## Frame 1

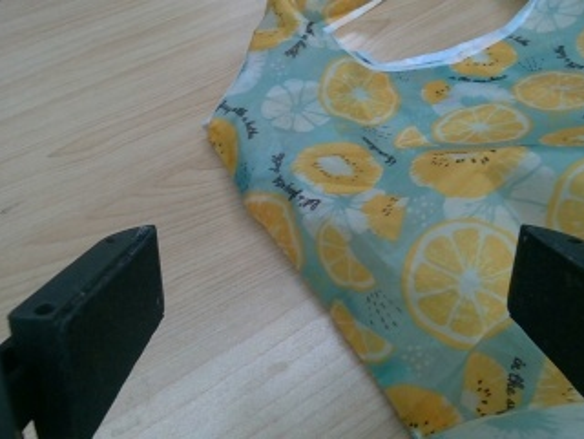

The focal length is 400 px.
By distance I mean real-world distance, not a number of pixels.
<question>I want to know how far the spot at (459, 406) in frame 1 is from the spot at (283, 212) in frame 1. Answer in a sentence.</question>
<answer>It comes to 11.0 centimeters.</answer>
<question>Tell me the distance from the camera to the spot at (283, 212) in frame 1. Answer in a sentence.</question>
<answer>I'd estimate 19.4 centimeters.</answer>
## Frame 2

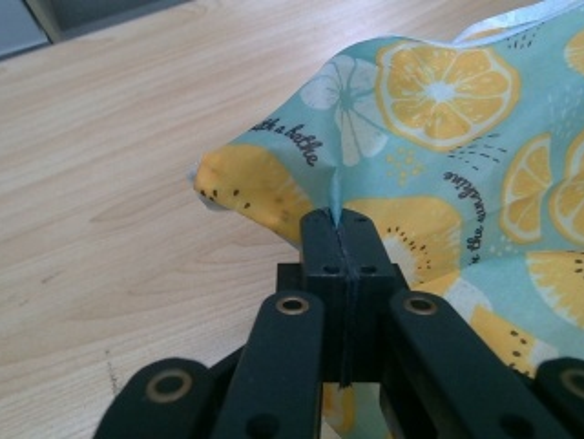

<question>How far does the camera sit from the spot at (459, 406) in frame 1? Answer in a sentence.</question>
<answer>It's about 15.3 centimeters away.</answer>
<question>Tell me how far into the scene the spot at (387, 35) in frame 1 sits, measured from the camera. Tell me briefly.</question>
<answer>About 29.1 centimeters.</answer>
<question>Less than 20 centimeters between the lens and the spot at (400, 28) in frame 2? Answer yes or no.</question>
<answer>no</answer>
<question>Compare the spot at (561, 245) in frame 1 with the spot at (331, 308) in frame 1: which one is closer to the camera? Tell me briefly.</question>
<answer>Should be the spot at (561, 245) in frame 1.</answer>
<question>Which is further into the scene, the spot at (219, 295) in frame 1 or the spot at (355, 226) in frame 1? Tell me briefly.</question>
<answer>The spot at (219, 295) in frame 1, by depth.</answer>
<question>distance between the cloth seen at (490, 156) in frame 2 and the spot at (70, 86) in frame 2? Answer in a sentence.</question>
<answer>My estimate is 30.4 centimeters.</answer>
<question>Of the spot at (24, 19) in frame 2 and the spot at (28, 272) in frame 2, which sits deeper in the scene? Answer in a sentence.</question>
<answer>It's the spot at (24, 19) in frame 2.</answer>
